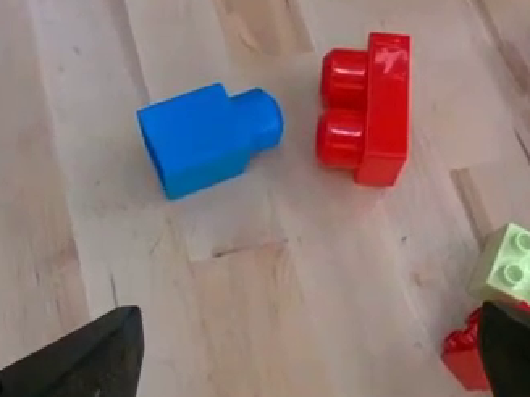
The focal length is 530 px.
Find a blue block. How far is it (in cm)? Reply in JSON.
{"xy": [207, 134], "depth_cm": 21.5}
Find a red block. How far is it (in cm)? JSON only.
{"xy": [369, 87], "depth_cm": 23.0}
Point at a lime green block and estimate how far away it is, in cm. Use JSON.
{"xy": [524, 267], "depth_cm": 22.5}
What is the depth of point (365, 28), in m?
0.277
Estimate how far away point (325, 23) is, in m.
0.275
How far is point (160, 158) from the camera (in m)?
0.210
